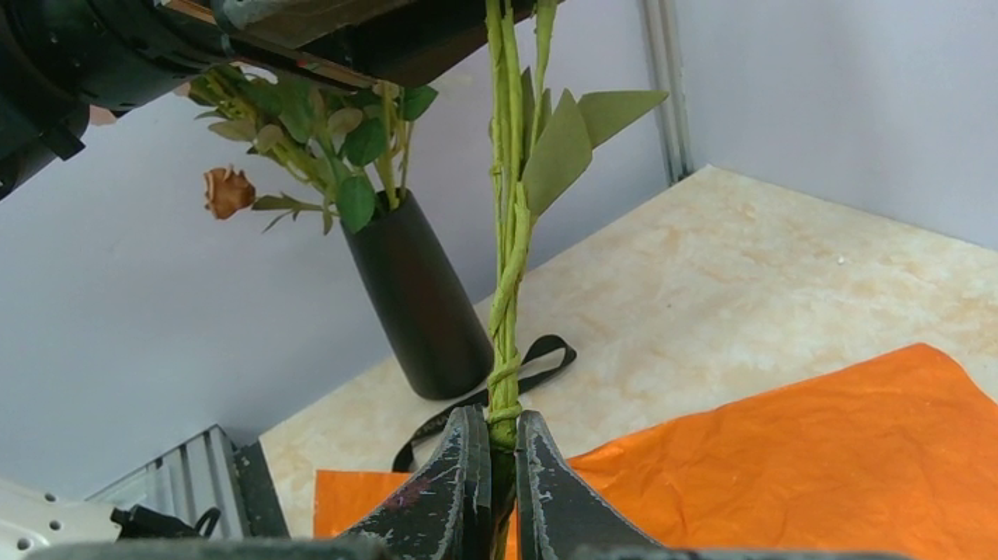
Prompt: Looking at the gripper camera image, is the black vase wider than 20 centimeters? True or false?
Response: false

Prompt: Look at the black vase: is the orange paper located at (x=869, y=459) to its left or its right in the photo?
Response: right

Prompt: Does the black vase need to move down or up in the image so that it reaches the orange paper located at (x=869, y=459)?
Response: down

